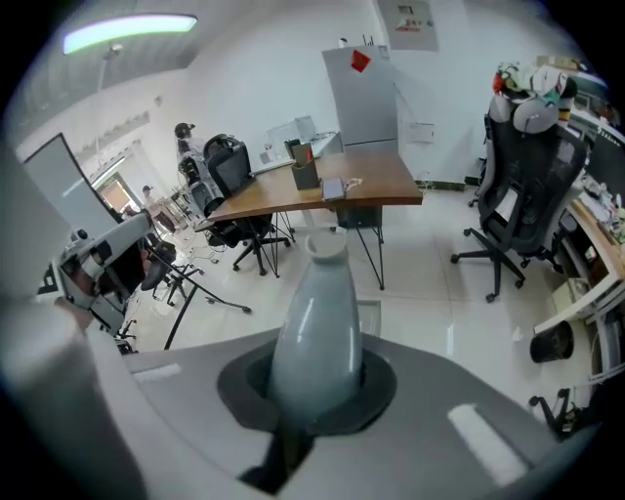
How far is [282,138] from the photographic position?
1.053 m

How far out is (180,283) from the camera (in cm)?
142.3

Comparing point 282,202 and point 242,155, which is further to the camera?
point 242,155

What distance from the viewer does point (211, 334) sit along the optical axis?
1.030 meters

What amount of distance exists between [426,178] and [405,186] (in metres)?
1.696

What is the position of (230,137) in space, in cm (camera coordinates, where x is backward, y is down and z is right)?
(-75.6, -75.1, -55.0)

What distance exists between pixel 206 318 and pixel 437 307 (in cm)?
188.5

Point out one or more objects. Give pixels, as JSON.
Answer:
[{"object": "grey vase", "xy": [314, 327]}]

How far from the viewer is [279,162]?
0.989m

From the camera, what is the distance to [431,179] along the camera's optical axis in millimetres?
1473

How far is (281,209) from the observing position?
0.546 m

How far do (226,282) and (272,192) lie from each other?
1.205m

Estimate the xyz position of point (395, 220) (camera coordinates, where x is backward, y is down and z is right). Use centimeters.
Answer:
(-137.3, -31.1, 82.9)

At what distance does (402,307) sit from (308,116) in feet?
5.947

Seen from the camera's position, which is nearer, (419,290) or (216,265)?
(419,290)

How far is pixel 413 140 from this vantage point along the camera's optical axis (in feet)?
4.024

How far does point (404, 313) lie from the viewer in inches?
31.98

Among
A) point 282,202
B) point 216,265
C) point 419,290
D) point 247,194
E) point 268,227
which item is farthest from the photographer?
point 216,265
